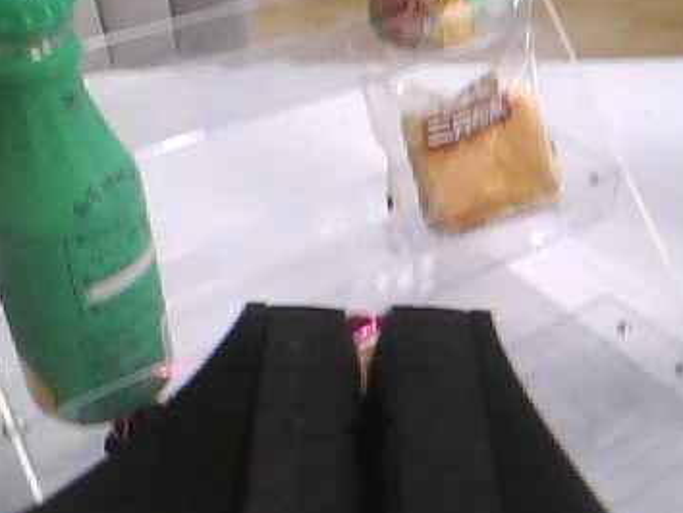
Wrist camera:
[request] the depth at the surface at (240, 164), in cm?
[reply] 79.7
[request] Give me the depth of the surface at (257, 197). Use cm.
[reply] 75.5
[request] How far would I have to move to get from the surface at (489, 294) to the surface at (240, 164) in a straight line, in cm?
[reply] 26.0
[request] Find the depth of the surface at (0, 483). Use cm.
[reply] 54.3
